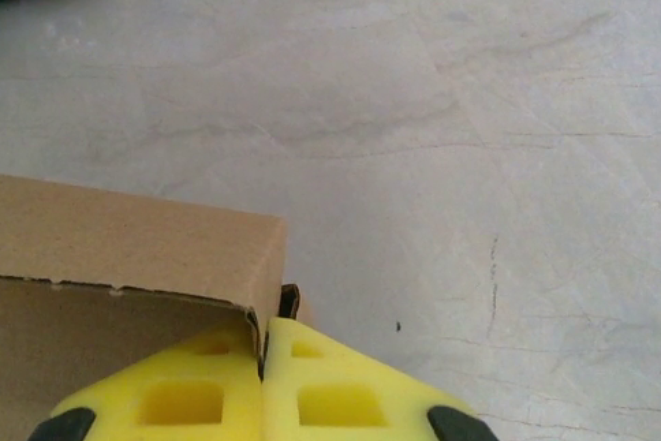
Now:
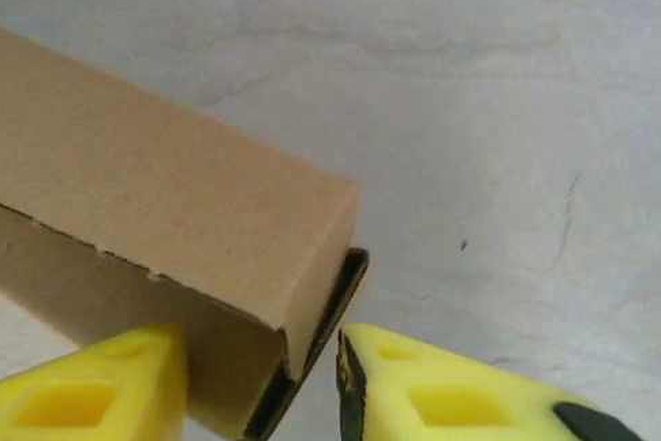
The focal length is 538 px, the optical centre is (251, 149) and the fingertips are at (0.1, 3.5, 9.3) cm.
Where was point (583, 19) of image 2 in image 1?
[476, 84]
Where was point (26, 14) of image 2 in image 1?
out of view
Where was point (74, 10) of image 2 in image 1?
out of view
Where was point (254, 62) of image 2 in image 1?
[170, 165]
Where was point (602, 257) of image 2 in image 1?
[533, 318]
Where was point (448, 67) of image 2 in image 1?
[359, 146]
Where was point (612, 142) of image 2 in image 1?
[522, 200]
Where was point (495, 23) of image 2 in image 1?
[396, 98]
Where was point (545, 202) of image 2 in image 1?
[470, 270]
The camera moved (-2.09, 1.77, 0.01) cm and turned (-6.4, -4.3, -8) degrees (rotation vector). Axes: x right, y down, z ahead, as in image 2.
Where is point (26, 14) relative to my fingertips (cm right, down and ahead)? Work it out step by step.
Same point in image 1: out of view, so can't triangulate
Depth ≈ 29.7 cm
Right of the camera = (x - centre x) * depth / focal length = (26 - 251) * 29.7 / 538 = -12.4 cm
Down from the camera = (y - centre y) * depth / focal length = (14 - 149) * 29.7 / 538 = -7.5 cm
Offset = (right, down, depth) - fingertips = (-12.4, -7.5, 29.7) - (0.1, 3.5, 9.3) = (-12.5, -11.0, 20.4) cm
Between the fingers? no
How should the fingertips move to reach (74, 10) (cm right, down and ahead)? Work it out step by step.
Same point in image 1: out of view, so can't triangulate
Depth ≈ 29.4 cm
Right of the camera ≈ -9.8 cm
Down from the camera ≈ -7.7 cm
Offset = (right, down, depth) - fingertips = (-9.8, -7.7, 29.4) - (0.1, 3.5, 9.3) = (-9.9, -11.2, 20.1) cm
Between the fingers? no
